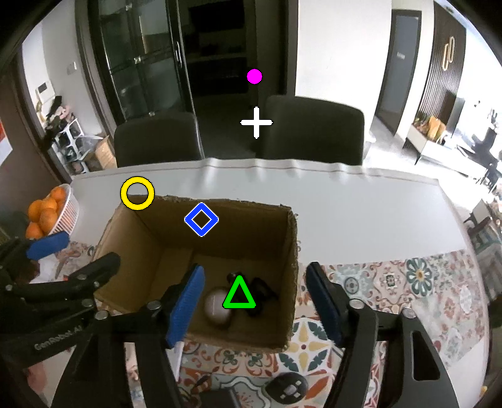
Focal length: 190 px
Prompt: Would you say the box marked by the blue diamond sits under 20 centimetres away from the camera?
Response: no

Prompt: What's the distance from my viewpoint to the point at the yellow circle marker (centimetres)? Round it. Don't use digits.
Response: forty-five centimetres

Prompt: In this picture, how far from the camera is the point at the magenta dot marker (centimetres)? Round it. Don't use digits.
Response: one hundred fifteen centimetres

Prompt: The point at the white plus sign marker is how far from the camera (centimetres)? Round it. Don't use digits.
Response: one hundred forty-six centimetres

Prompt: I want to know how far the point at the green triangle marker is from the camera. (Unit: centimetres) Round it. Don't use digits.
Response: twenty-seven centimetres

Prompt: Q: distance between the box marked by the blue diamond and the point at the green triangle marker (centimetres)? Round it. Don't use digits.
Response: twelve centimetres

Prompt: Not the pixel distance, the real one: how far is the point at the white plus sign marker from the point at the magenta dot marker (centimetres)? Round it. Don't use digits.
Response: forty centimetres

